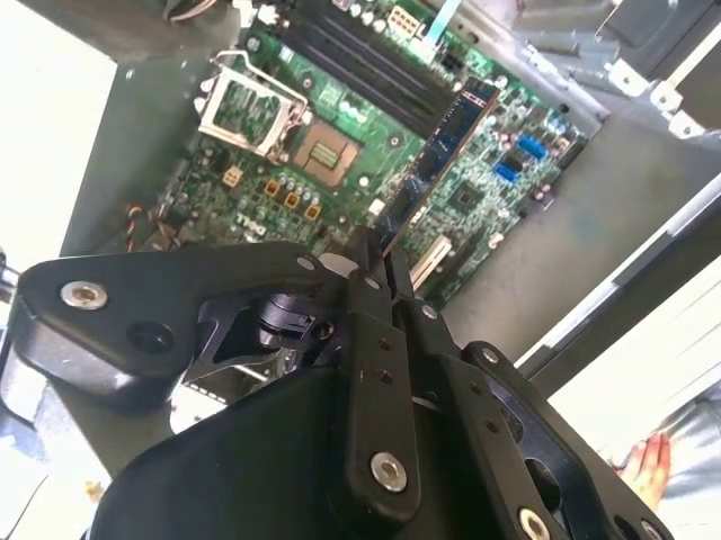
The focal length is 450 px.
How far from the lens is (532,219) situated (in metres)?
0.346

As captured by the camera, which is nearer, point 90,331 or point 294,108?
point 90,331

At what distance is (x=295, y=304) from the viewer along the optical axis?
11.1 cm

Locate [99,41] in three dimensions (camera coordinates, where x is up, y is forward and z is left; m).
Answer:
(0.099, 0.191, 0.113)

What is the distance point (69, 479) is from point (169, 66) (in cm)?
22.5

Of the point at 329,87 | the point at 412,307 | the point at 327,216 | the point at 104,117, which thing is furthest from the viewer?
the point at 327,216

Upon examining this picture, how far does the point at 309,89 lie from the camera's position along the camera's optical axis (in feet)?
1.043

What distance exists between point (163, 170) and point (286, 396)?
0.991 feet

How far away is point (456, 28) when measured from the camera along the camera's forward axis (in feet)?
0.996

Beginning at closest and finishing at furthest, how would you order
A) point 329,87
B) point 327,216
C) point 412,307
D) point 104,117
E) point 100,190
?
point 412,307 < point 104,117 < point 100,190 < point 329,87 < point 327,216

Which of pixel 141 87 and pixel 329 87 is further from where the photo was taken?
pixel 329 87

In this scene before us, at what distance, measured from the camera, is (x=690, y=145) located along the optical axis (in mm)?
237

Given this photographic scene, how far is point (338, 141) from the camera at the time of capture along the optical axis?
0.332 meters

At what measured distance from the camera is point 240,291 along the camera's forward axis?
0.095 meters

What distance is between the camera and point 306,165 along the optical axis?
13.45 inches

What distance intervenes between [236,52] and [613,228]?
0.259 m

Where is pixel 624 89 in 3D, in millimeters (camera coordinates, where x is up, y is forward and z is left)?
(72, 177, -107)

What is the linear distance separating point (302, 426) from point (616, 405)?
531 mm

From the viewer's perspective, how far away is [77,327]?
0.065 metres

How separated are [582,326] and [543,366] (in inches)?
1.19

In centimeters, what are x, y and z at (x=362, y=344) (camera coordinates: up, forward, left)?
(-1.5, 8.8, 0.0)

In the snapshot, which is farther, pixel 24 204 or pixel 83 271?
pixel 24 204
